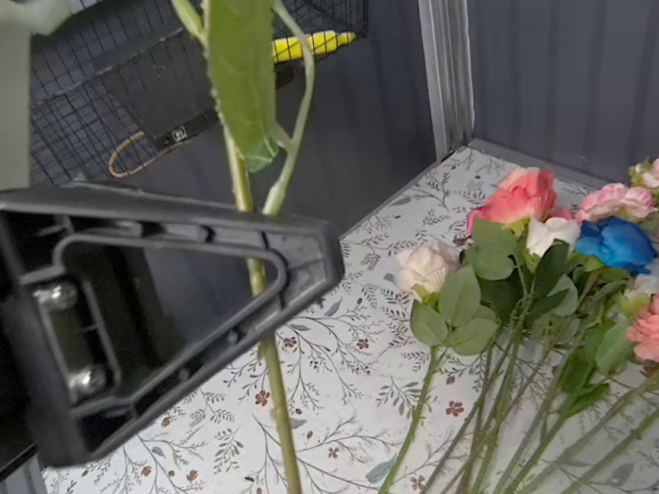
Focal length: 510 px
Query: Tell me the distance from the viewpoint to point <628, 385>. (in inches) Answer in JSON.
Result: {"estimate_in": 18.1}
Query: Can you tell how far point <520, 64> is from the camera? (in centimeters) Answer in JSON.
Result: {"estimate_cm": 71.5}
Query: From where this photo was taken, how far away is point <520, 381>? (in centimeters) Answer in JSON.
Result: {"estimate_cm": 49.1}
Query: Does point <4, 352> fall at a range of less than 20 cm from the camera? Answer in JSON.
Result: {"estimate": true}
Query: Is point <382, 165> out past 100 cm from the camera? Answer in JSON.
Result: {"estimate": false}
